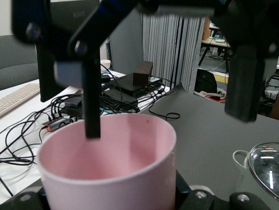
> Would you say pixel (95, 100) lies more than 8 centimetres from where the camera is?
Yes.
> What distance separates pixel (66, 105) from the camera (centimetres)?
It's roughly 96.2 centimetres from the lens.
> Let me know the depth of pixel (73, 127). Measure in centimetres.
Pixel (73, 127) sits about 13.1 centimetres away.
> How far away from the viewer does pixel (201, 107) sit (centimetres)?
It's roughly 108.8 centimetres from the lens.
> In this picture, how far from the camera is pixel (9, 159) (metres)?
Estimated at 0.707 metres.
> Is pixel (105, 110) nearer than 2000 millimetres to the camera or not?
Yes.
